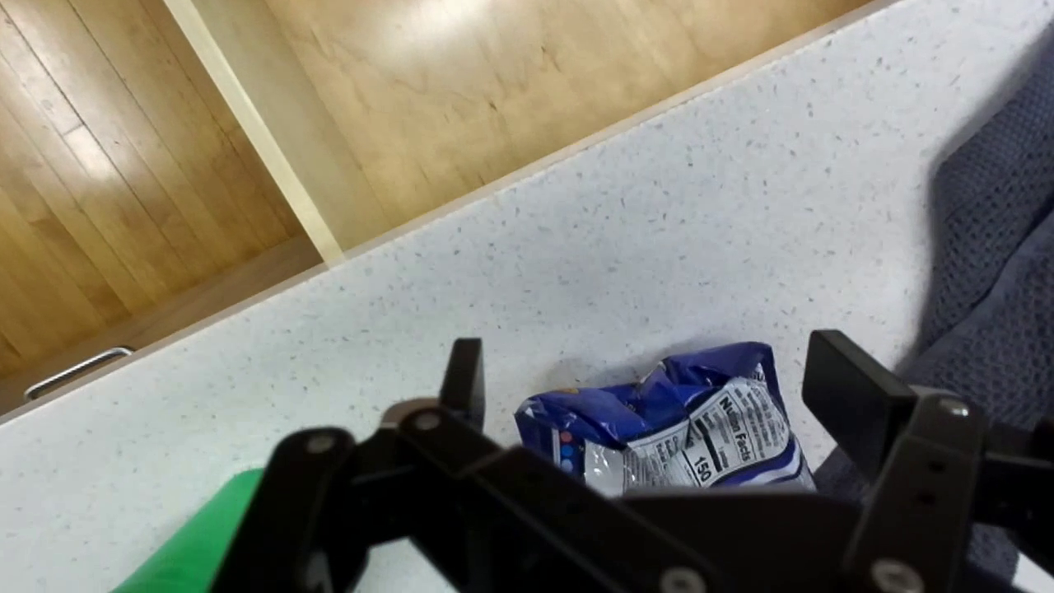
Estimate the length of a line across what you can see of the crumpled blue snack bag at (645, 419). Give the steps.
Real size ≈ 11.5 cm
Edges: (515, 423), (787, 416)
Size in pixels = √((787 - 515)² + (423 - 416)²) = 272 px
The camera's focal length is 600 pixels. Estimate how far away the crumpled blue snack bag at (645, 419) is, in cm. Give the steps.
Distance from the camera = focal length × real size / size in pixels = 600 × 11.5 / 272 = 25.4 cm
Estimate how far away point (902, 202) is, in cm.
26.2
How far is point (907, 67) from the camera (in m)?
0.241
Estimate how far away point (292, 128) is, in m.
0.341
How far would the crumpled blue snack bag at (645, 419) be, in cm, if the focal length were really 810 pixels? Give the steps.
Distance from the camera = focal length × real size / size in pixels = 810 × 11.5 / 272 = 34.2 cm
